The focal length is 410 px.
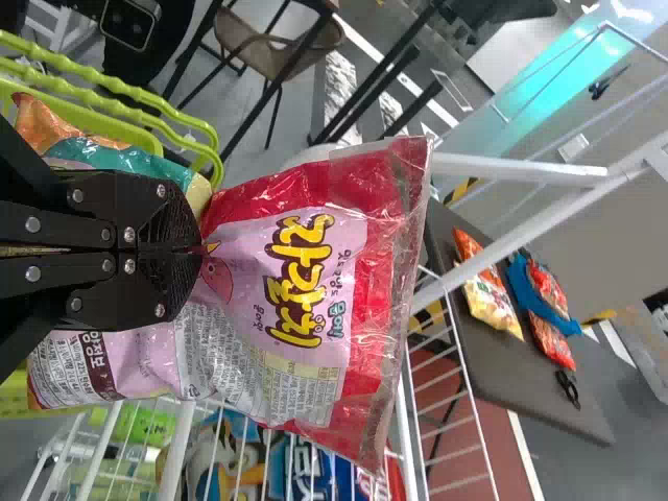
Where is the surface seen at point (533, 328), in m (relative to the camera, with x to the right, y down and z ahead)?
(0.650, 0.268, 1.364)

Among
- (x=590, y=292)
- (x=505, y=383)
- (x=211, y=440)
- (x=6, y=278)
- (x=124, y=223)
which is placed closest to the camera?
(x=6, y=278)

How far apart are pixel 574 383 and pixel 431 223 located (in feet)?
2.327

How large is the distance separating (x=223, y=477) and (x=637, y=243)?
6.577ft

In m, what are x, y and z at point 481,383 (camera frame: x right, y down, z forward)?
(0.345, 0.328, 0.988)

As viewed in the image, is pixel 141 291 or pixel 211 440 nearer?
pixel 141 291

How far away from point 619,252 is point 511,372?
1139mm

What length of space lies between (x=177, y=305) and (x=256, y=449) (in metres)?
0.365

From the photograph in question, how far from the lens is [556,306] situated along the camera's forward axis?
1.362 m

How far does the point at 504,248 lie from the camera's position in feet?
1.620

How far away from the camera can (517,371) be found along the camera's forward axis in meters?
1.142

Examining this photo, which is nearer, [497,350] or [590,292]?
[497,350]

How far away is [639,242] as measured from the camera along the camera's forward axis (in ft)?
5.912

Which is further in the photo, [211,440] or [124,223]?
[211,440]

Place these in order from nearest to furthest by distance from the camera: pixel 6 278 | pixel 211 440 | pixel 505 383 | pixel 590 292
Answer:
pixel 6 278, pixel 211 440, pixel 505 383, pixel 590 292

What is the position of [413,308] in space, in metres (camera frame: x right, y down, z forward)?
(0.101, 0.081, 0.553)

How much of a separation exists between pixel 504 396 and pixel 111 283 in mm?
1081

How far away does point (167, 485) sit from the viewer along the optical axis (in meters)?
0.286

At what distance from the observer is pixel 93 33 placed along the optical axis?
1.972 meters

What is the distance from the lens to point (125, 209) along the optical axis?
126 millimetres

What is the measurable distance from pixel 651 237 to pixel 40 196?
7.225 feet

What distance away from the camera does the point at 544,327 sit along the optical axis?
1384mm

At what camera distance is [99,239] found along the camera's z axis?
11.8cm
